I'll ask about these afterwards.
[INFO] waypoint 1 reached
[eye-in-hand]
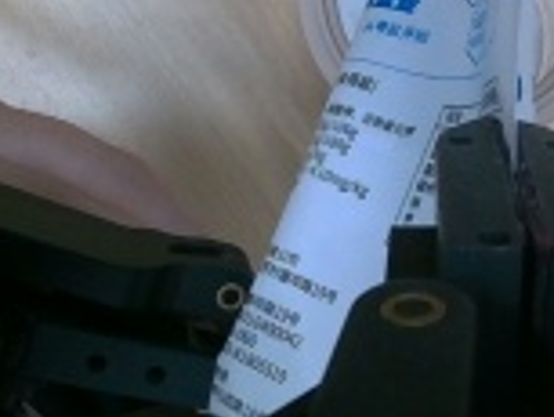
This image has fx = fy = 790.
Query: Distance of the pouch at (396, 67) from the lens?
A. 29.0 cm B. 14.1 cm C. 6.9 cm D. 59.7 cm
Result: B
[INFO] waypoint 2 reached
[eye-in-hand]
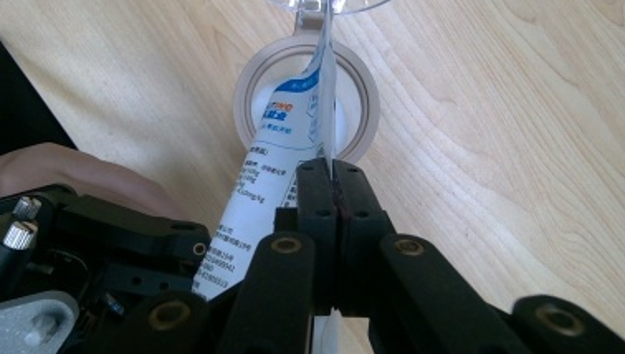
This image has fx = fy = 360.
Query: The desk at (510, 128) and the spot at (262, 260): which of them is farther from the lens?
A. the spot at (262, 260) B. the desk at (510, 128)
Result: B
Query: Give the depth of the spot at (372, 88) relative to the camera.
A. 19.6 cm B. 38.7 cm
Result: A
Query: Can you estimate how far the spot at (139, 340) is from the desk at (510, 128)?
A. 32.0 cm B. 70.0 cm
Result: A
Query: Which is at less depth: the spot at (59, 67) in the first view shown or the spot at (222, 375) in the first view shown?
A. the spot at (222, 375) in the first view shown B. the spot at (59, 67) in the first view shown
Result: A
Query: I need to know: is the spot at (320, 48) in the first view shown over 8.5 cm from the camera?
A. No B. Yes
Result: B
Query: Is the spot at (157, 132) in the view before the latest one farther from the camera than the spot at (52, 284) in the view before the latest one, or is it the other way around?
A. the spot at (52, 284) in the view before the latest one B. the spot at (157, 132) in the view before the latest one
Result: B
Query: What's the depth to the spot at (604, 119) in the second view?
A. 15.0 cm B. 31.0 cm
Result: B
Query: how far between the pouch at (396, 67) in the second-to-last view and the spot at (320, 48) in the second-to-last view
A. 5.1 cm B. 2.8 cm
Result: A
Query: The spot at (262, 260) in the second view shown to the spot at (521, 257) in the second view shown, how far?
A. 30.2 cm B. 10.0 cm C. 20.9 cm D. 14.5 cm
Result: A
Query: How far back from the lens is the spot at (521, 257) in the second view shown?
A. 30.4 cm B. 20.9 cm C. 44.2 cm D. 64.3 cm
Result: A
